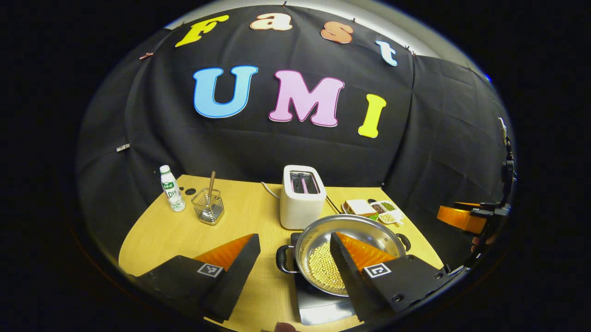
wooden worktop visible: Y
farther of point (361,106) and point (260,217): point (361,106)
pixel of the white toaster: (301,196)
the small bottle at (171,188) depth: 14.8 in
